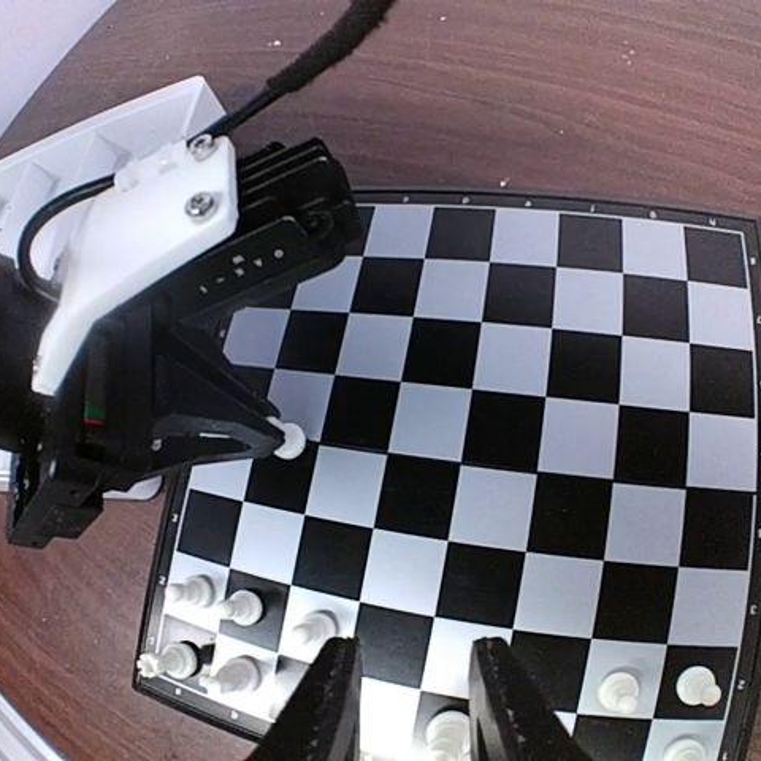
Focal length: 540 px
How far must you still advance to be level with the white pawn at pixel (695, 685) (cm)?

4.0

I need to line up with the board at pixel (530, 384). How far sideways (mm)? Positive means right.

+50

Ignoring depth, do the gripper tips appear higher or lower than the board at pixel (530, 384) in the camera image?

lower

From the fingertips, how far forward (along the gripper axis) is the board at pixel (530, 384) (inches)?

5.6

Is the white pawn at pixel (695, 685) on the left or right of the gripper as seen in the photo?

right

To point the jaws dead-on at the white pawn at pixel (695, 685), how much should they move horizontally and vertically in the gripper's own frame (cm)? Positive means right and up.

+11.0, -8.8

